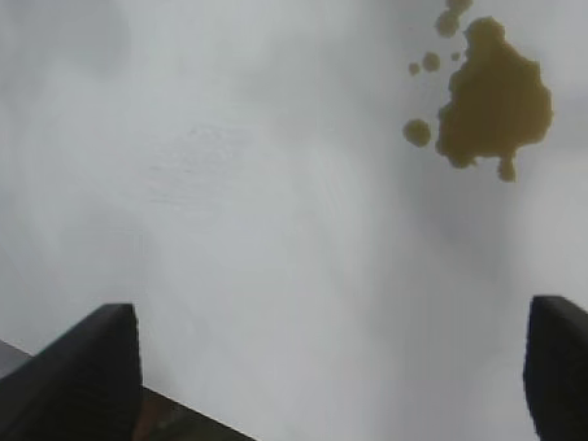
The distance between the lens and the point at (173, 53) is 45 centimeters.
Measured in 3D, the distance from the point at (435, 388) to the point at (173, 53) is 27 centimeters.
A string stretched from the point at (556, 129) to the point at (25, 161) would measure 45 centimeters.
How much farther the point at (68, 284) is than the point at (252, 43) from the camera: 16 centimeters.
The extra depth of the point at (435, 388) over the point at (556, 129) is 7 centimeters.
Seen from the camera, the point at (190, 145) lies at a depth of 46 centimeters.
